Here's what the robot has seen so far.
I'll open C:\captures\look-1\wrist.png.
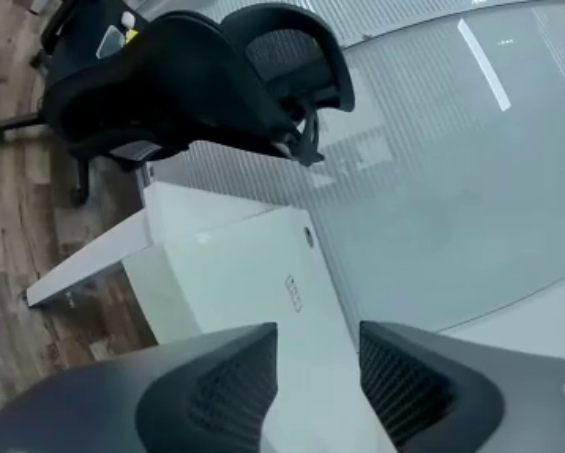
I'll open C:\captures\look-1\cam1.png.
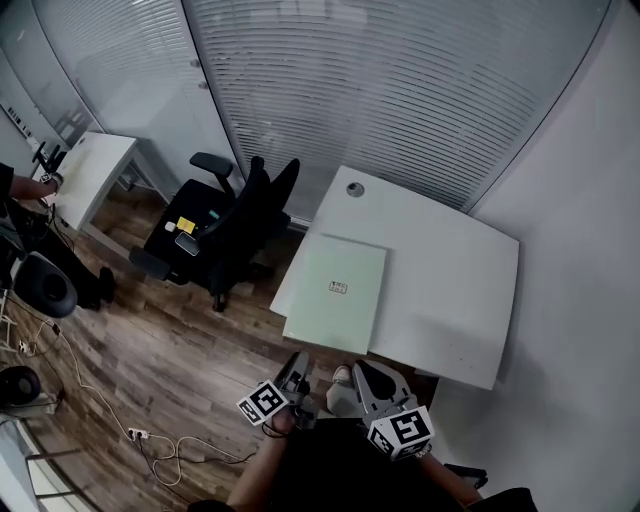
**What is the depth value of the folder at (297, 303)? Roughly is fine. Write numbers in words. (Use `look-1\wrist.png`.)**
thirty-four centimetres

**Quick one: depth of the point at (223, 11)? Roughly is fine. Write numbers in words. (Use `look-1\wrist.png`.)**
eighty-seven centimetres

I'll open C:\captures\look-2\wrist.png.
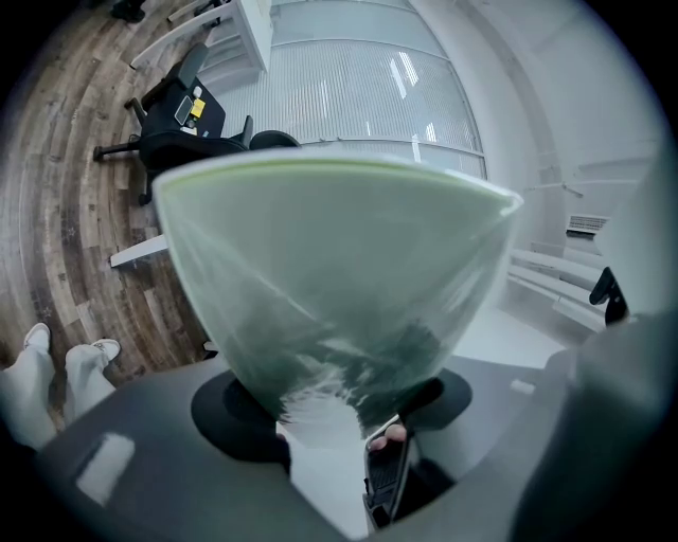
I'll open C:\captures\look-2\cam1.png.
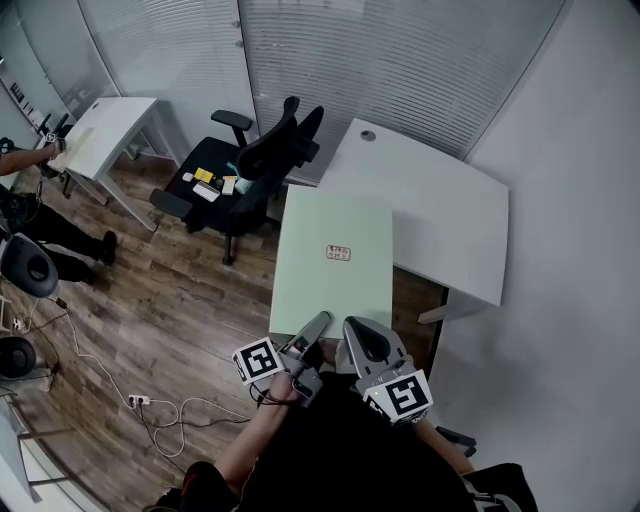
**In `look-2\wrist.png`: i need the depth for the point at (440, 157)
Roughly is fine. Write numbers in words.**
eighty-seven centimetres

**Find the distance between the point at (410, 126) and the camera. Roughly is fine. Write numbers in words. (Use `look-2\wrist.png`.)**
eighty-one centimetres

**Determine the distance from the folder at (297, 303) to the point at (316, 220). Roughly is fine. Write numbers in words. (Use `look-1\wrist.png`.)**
forty-nine centimetres

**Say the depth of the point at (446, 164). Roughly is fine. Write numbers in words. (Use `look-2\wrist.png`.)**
eighty-eight centimetres

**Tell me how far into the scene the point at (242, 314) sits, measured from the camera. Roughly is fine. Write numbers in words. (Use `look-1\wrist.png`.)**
twenty-two centimetres

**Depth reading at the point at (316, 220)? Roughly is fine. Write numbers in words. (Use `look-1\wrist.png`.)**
eighty centimetres

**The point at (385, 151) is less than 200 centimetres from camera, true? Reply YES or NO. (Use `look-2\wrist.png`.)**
YES

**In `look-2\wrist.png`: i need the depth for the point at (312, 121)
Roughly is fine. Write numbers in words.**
seventy-eight centimetres

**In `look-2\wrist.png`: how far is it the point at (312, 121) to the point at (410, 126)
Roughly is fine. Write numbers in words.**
sixty-five centimetres

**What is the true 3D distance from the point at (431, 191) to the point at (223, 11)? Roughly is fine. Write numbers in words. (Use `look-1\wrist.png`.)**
one hundred twenty centimetres

